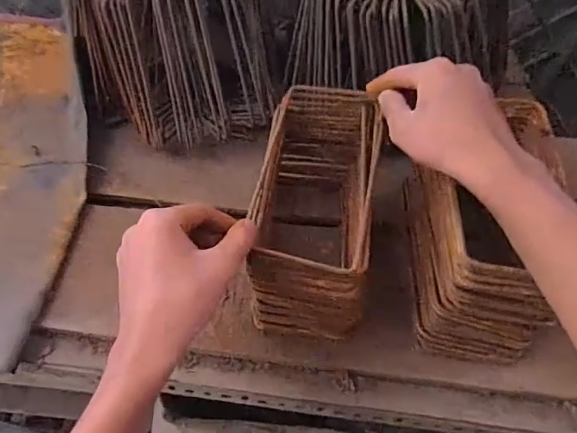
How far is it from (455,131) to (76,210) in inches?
16.55

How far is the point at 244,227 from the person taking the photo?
1.233 ft

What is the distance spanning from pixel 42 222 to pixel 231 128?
26.4 centimetres

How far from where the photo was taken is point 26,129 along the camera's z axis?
0.642m

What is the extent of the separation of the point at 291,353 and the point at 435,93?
10.98 inches

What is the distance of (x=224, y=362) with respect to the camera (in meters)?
0.473

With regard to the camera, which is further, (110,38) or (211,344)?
(110,38)

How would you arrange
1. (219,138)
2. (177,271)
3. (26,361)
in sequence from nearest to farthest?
(177,271) → (26,361) → (219,138)

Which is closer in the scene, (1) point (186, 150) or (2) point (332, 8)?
(2) point (332, 8)

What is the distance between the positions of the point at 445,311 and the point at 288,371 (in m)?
0.160

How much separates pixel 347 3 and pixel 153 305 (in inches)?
15.39

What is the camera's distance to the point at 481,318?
0.445 metres

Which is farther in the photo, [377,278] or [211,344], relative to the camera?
[377,278]

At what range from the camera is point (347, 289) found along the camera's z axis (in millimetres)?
395

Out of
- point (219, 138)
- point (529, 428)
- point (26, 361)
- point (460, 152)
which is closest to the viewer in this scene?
point (460, 152)

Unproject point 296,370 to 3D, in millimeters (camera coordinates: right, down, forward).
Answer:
(3, 154, 486)

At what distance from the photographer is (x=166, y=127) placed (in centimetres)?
58.8

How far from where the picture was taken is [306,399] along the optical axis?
1.601ft

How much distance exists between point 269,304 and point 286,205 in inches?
6.18

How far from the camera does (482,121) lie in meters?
0.374

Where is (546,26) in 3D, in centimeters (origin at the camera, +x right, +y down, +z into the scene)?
(49.7, -37.8, 99.9)

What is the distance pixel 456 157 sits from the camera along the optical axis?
1.228 ft

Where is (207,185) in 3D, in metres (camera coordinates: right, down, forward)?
(-0.108, -0.040, 0.593)
